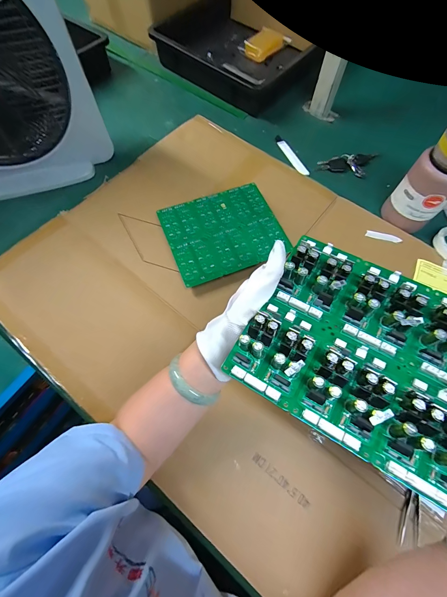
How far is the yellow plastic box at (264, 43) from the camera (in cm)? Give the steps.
Endpoints: (246, 57), (279, 33)
Real size ≈ 11.9 cm
Size in the image = √((279 - 246)² + (57 - 33)²) = 41 px
Focal length ≈ 270 px
Depth = focal length · real size / size in the image = 270 · 11.9 / 41 = 78.4 cm
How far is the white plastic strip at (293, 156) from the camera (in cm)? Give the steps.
Endpoints: (276, 136), (307, 176)
Real size ≈ 12.0 cm
Size in the image = √((307 - 276)² + (176 - 136)²) = 51 px
Depth = focal length · real size / size in the image = 270 · 12.0 / 51 = 63.5 cm
